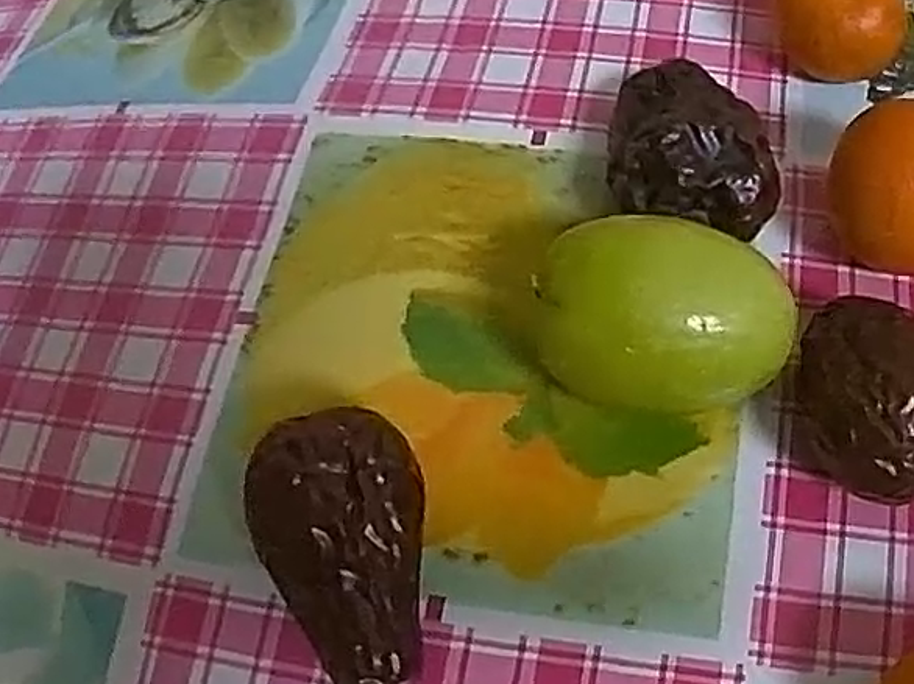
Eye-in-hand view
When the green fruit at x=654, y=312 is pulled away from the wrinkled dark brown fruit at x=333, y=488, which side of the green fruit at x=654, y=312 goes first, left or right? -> right
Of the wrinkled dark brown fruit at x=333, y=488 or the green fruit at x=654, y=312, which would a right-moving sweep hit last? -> the green fruit
